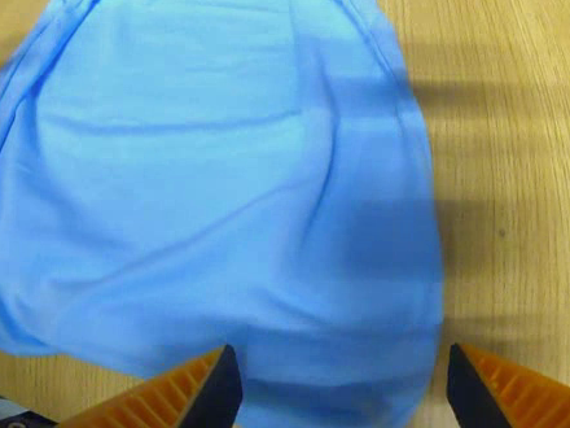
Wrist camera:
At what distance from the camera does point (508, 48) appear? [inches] 7.6 in
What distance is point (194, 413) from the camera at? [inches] 4.2 in
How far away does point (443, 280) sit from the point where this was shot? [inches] 6.4 in
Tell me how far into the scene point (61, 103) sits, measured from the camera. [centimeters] 24.0 cm
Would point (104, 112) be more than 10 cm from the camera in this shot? yes
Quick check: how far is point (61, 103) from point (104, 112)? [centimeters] 4.5 cm
